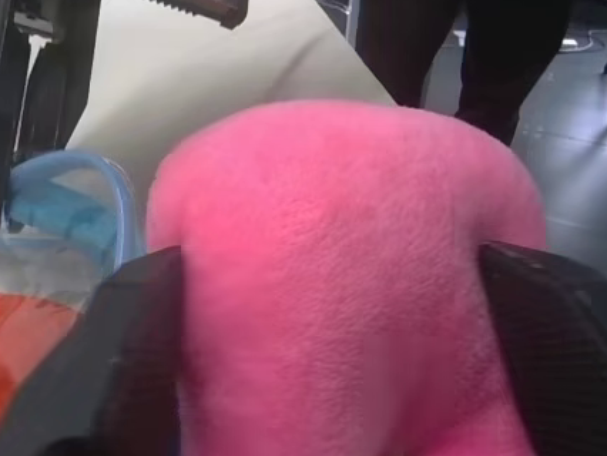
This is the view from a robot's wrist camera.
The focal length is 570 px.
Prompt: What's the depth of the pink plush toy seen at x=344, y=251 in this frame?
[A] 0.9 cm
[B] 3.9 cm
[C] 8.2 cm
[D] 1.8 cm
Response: C

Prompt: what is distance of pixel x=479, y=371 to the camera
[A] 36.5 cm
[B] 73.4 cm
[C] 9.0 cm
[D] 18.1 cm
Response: C

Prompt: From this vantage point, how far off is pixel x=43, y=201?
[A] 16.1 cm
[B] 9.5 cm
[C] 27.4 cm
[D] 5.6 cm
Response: A

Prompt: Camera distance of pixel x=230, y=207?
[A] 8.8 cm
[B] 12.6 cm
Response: A

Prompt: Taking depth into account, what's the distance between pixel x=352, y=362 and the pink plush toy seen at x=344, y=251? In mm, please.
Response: 16 mm

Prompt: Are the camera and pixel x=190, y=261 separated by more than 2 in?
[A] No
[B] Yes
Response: B

